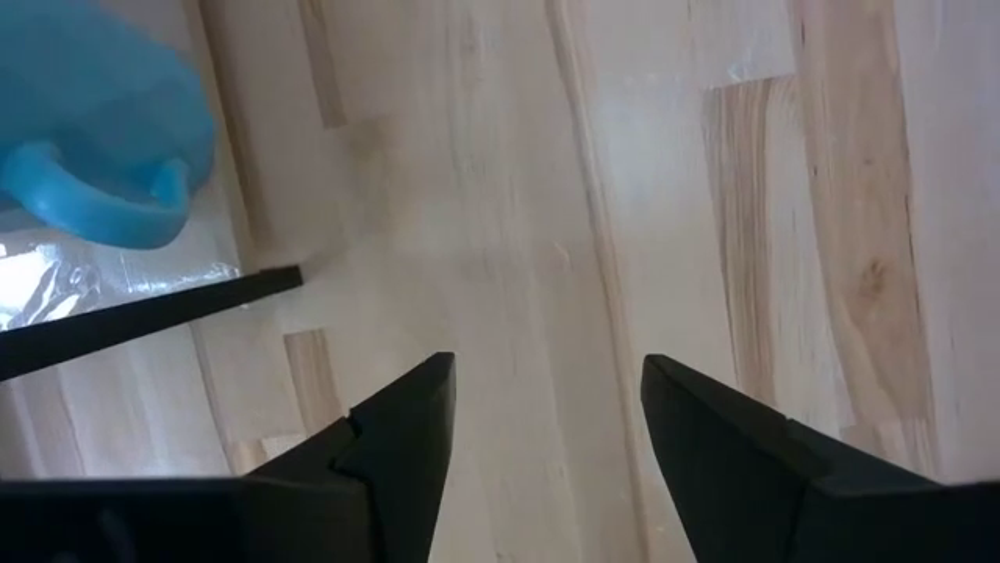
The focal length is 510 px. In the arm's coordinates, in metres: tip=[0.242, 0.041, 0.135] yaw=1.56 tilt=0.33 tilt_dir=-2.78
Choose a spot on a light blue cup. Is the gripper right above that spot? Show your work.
Light blue cup: at (105, 118)
Where the gripper would land: (561, 314)
Gap right in the image ≈ -0.133 m
Gap up in the image ≈ 0.068 m
Image right, in the arm's axes = (cos(yaw), sin(yaw)) = (cos(1.56), sin(1.56)) = (0.011, 1.000)
Image up, in the arm's axes = (-sin(yaw), cos(yaw)) = (-1.000, 0.011)
Move = gap right × image right + gap up × image up = -0.133 × (0.011, 1.000) + 0.068 × (-1.000, 0.011) = (-0.069, -0.132) m
Target = tip + move = (0.242, 0.041) + (-0.069, -0.132) = (0.173, -0.091) m
Distance to move = √((-0.069)² + (-0.132)²) = 0.149 m
Lined up (within 0.02 m)? 0.149 ≥ 0.02, so no
